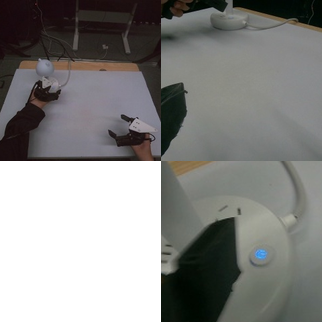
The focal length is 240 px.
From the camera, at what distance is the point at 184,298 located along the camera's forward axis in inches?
3.06

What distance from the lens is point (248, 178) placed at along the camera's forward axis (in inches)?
9.68

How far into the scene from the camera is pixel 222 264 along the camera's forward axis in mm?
87

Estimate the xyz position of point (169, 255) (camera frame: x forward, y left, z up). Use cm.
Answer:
(17.2, 4.7, -0.9)

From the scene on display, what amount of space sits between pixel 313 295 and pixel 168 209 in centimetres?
10.8

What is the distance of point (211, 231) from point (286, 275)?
0.225ft

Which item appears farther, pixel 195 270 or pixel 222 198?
pixel 222 198

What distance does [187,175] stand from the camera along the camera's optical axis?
27.1 cm

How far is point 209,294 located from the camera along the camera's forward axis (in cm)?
7.7

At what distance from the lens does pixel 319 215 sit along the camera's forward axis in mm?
197

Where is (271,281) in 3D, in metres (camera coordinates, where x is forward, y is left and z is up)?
(0.144, -0.019, -0.024)

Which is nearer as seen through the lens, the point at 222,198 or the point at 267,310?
the point at 267,310

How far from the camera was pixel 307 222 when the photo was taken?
0.20m

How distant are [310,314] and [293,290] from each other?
0.02 meters

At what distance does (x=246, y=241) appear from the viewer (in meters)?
0.16

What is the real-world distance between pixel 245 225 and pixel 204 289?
0.331 ft

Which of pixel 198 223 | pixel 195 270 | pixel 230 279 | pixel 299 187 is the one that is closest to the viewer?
pixel 195 270

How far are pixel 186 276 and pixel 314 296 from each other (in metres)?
0.11

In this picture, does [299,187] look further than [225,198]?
Yes

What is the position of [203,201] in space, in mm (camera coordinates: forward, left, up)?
(197, 29, 32)

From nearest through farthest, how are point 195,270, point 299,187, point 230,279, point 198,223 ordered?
point 195,270
point 230,279
point 198,223
point 299,187

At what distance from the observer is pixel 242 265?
0.15 metres

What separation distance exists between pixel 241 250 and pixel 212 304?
84mm
